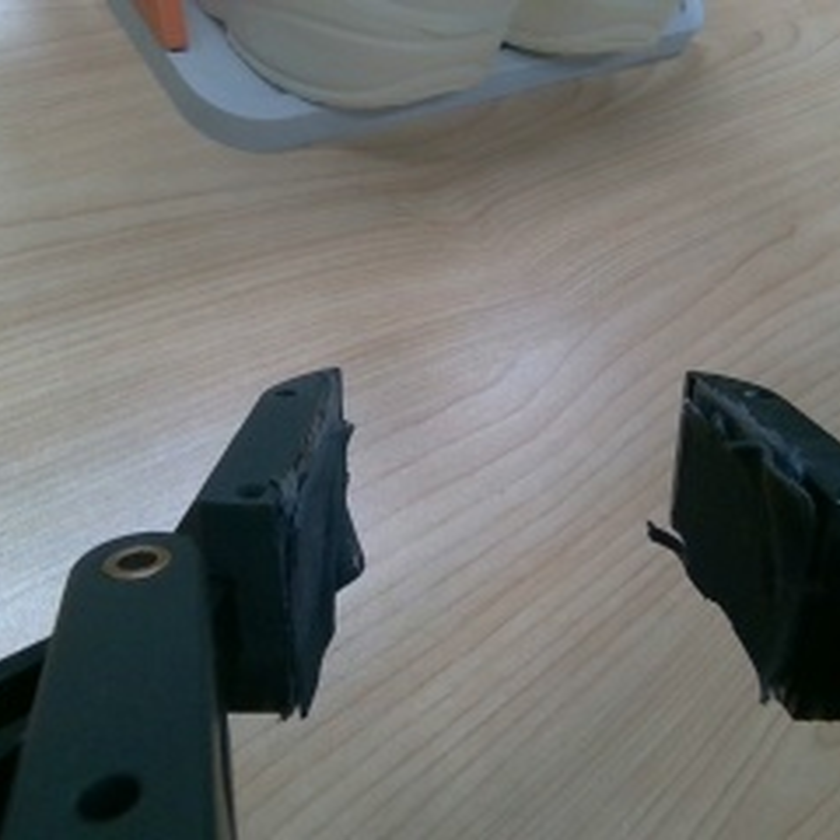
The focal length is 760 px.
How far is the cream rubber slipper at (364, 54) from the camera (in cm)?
22.3
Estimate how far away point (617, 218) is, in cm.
26.5
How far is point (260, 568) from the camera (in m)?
0.07
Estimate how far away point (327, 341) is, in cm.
20.1
